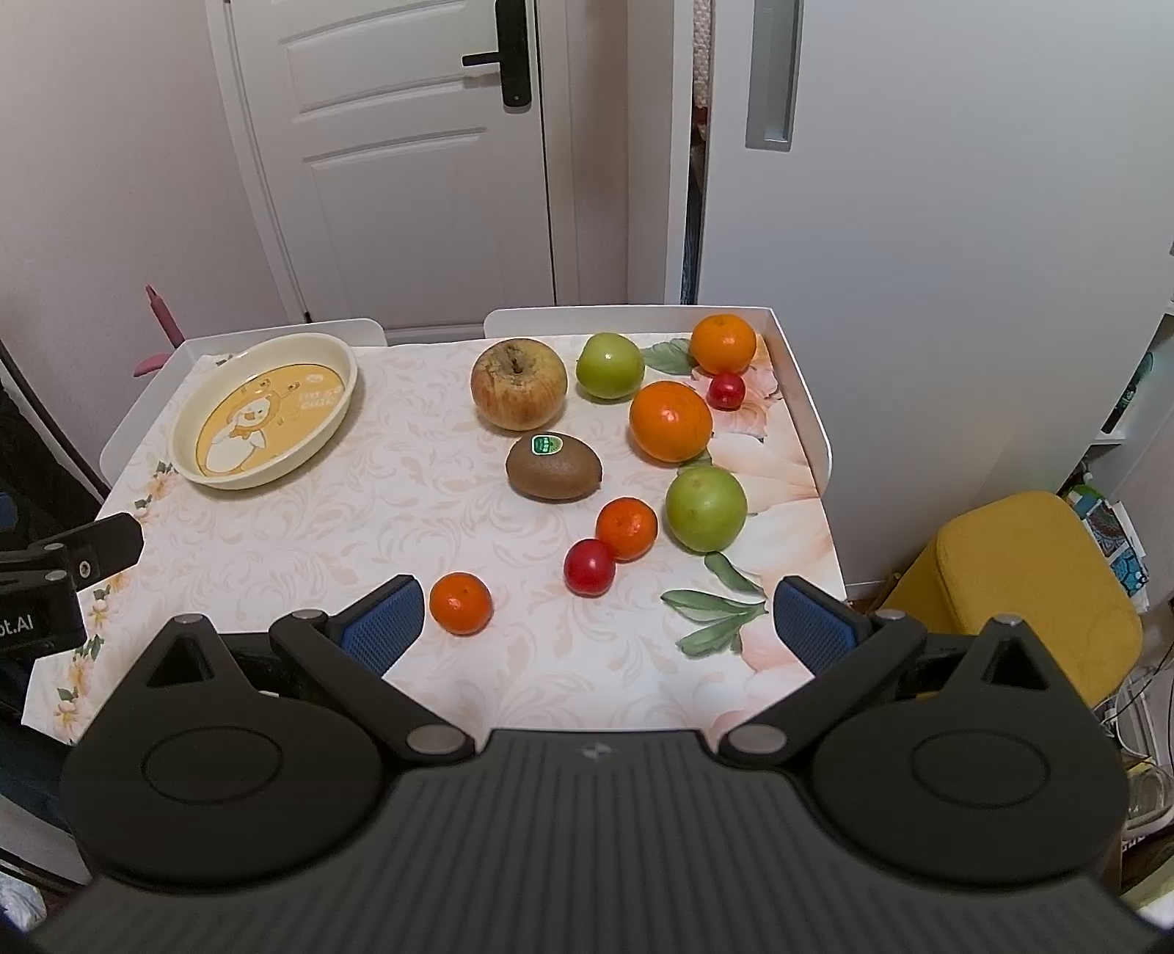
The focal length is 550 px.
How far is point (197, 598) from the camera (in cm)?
31.5
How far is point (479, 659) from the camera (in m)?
0.298
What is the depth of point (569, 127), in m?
1.098
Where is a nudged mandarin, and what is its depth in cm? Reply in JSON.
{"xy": [461, 602], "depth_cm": 29.5}
